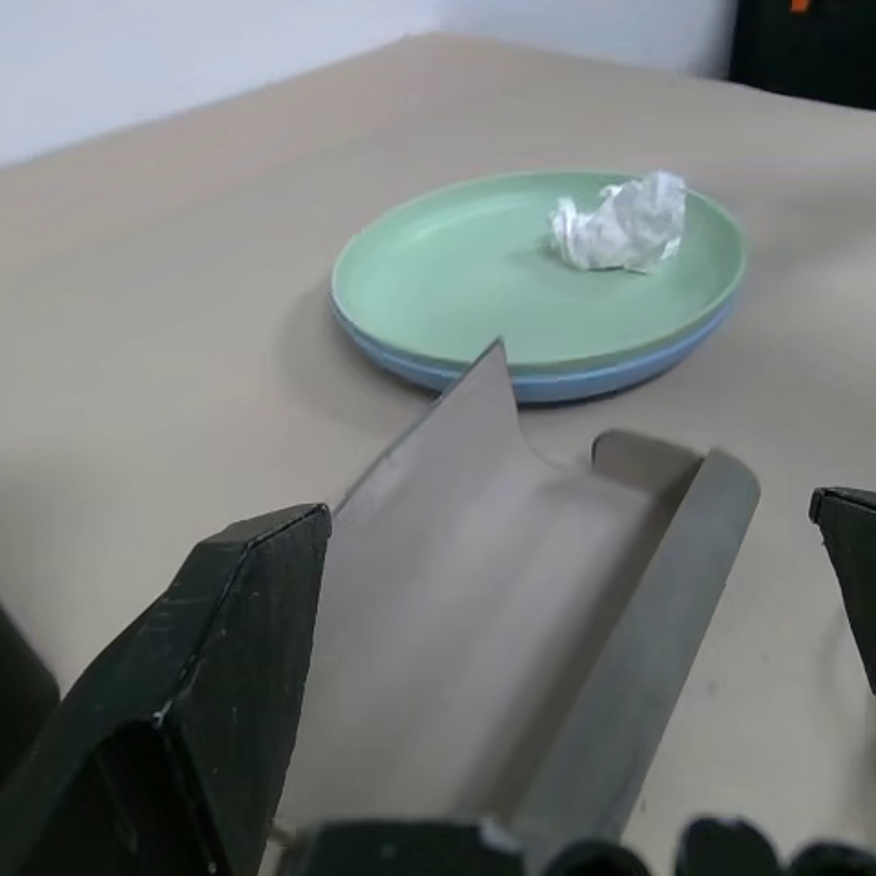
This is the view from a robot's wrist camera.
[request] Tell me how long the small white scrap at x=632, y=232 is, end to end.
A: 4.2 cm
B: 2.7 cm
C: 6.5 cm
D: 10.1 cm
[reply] C
